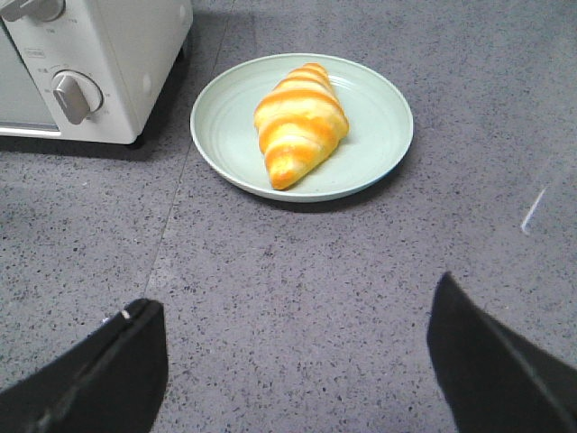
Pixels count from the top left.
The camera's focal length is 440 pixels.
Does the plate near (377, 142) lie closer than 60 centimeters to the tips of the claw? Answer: Yes
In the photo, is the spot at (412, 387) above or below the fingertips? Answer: Below
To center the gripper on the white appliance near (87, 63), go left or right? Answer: left
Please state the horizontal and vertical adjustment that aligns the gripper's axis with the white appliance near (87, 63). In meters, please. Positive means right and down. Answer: [-0.14, -0.05]
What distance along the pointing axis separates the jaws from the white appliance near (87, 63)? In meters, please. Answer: 0.23
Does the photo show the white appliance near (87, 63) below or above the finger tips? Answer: Above
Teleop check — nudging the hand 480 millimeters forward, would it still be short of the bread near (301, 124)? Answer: No
